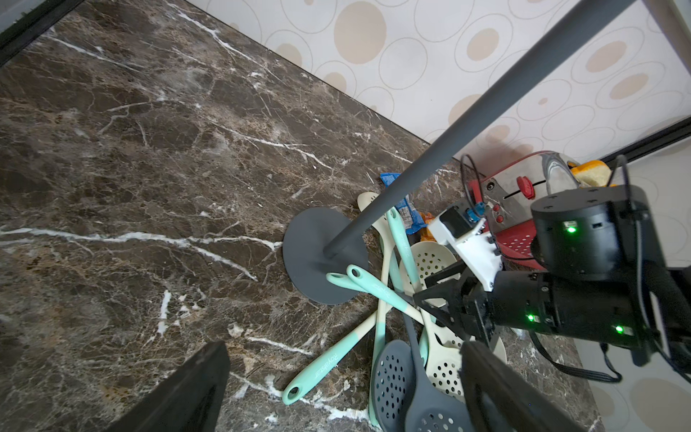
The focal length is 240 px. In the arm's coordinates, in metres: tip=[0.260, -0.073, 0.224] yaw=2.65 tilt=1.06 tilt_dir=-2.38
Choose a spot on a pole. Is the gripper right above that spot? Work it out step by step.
Pole: at (466, 126)
Going straight down, the gripper lands at: (245, 358)
Offset right in the image ≈ 0.092 m
Offset up in the image ≈ 0.140 m
Image right, in the arm's axes = (cos(yaw), sin(yaw)) = (cos(2.65), sin(2.65)) = (-0.882, 0.472)
Image up, in the arm's axes = (-sin(yaw), cos(yaw)) = (-0.472, -0.882)
Move = offset right × image right + offset up × image up = 0.092 × (-0.882, 0.472) + 0.140 × (-0.472, -0.882) = (-0.147, -0.080) m
New position = tip + move = (0.260, -0.073) + (-0.147, -0.080) = (0.113, -0.153) m
Length of the move = √((-0.147)² + (-0.080)²) = 0.167 m
Lined up (within 0.02 m)? 0.167 ≥ 0.02, so no
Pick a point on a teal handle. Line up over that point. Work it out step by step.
Teal handle: at (361, 276)
Going straight down, the gripper lands at: (245, 358)
Offset right in the image ≈ 0.114 m
Offset up in the image ≈ 0.084 m
Image right, in the arm's axes = (cos(yaw), sin(yaw)) = (cos(2.65), sin(2.65)) = (-0.882, 0.472)
Image up, in the arm's axes = (-sin(yaw), cos(yaw)) = (-0.472, -0.882)
Move = offset right × image right + offset up × image up = 0.114 × (-0.882, 0.472) + 0.084 × (-0.472, -0.882) = (-0.140, -0.020) m
New position = tip + move = (0.260, -0.073) + (-0.140, -0.020) = (0.120, -0.093) m
Length of the move = √((-0.140)² + (-0.020)²) = 0.141 m
Lined up to begin with (within 0.02 m)? 0.141 ≥ 0.02, so no
